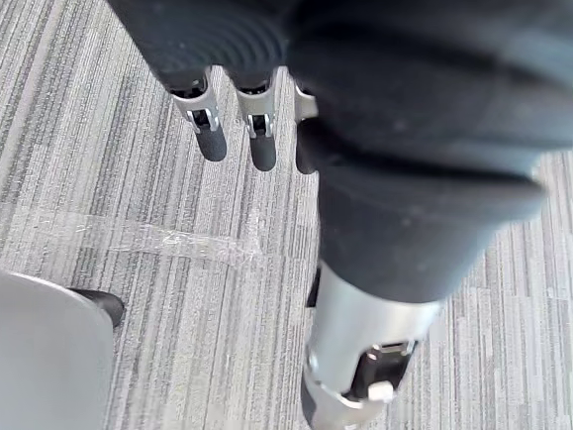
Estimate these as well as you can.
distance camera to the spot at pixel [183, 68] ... 8 cm
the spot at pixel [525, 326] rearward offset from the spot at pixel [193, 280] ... 44 cm
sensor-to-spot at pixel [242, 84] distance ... 12 cm
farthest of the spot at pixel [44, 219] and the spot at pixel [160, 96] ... the spot at pixel [160, 96]
